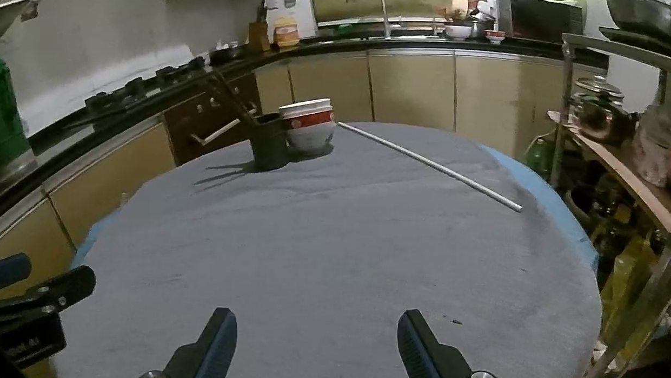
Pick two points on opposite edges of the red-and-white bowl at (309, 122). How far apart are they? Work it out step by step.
Real size ≈ 9.8 cm
Edge pixels: (287, 132), (334, 121)
Size in pixels = sqrt((334 - 287)^2 + (132 - 121)^2) = 48 px
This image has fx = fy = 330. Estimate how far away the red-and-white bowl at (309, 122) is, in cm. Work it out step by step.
Distance = focal length * real size / size in pixels = 330 * 9.8 / 48 = 67.4 cm
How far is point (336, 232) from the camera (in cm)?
42.2
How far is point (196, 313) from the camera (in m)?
0.331
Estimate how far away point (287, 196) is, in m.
0.521
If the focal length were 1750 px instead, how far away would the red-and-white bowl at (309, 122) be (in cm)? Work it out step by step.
Distance = focal length * real size / size in pixels = 1750 * 9.8 / 48 = 357.3 cm
